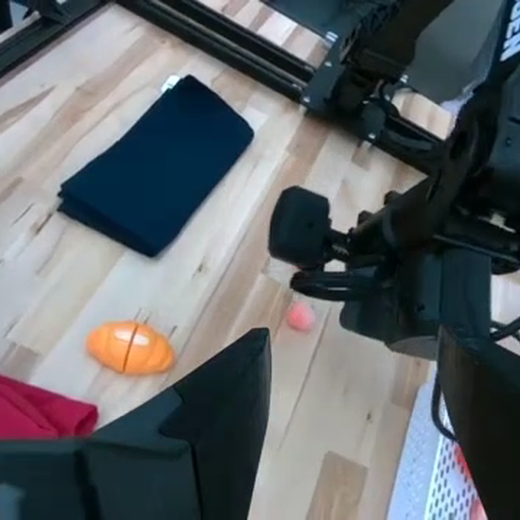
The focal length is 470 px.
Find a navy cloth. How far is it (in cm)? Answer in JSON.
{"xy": [133, 195], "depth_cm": 49.6}
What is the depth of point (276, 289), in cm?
52.1
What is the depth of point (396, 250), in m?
0.356
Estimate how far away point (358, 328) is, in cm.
37.5
